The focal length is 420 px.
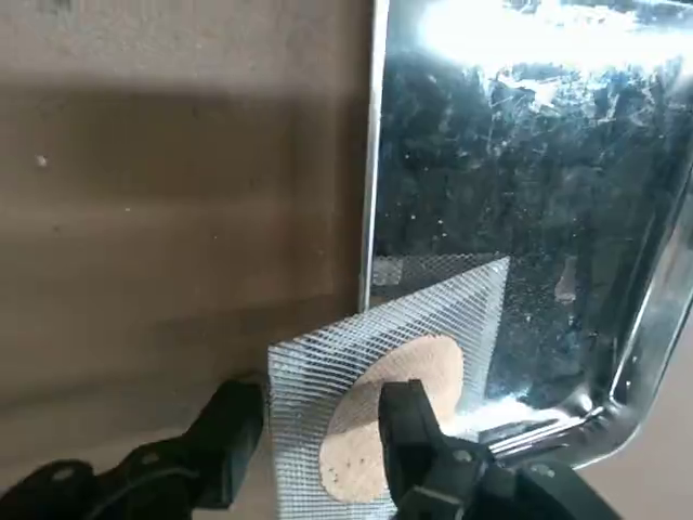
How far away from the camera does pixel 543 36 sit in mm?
158

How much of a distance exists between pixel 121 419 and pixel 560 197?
8.17 inches

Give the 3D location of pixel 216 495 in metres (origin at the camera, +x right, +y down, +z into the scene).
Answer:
(-0.032, 0.055, 0.098)

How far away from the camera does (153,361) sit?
0.495 ft

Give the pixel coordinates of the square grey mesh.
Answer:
(338,360)

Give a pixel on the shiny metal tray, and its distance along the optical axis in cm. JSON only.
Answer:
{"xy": [520, 218], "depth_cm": 19.0}

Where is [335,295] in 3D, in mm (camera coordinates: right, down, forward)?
(-6, 12, 169)

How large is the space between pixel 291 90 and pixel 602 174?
0.506 feet

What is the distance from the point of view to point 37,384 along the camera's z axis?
0.455 ft

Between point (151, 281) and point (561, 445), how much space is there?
259mm

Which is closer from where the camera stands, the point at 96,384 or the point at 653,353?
the point at 96,384

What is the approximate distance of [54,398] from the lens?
143 mm

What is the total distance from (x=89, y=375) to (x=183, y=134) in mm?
89

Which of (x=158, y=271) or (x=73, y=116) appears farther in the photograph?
(x=158, y=271)

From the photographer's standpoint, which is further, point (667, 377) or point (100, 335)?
point (667, 377)

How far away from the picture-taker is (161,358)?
15.2 cm

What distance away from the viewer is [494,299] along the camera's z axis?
0.648 feet

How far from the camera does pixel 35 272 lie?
0.126 m

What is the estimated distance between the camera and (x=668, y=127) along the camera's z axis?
0.202 m
